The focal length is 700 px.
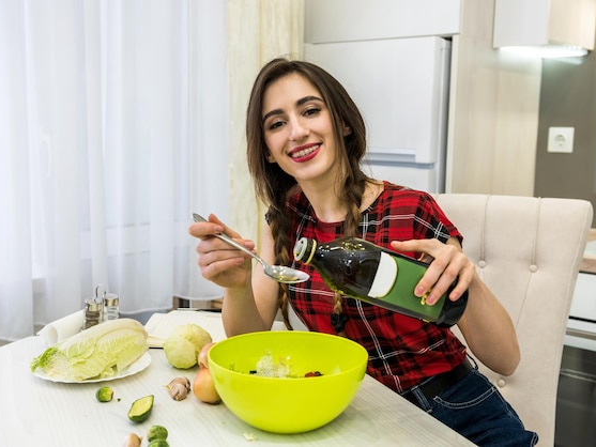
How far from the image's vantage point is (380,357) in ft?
4.70

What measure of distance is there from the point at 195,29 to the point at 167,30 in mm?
150

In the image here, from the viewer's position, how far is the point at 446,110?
8.37 feet

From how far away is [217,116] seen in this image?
8.12 feet

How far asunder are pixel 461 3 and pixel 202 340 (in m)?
1.68

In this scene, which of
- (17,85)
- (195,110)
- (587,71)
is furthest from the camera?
(587,71)

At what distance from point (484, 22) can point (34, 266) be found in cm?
178

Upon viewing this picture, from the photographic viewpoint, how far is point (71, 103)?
2.02 metres

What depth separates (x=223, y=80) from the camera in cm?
248

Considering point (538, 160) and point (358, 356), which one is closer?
point (358, 356)

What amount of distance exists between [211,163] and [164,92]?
32 centimetres

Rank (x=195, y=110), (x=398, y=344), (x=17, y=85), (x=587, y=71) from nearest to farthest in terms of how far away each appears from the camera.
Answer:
(x=398, y=344), (x=17, y=85), (x=195, y=110), (x=587, y=71)

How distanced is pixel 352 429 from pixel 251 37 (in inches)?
71.2

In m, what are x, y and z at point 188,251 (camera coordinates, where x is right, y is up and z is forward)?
(-0.38, -0.10, 2.43)

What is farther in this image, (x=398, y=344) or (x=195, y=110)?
(x=195, y=110)

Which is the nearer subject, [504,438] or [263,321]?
[504,438]

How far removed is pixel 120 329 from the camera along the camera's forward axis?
49.6 inches

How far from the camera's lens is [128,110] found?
223 centimetres

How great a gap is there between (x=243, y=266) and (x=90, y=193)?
938mm

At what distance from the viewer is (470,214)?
5.42ft

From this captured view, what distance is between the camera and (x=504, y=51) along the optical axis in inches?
109

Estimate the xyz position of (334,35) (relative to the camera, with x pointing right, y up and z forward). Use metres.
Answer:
(0.14, 0.74, 2.77)

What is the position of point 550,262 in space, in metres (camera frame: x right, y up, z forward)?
(0.56, -0.09, 1.54)
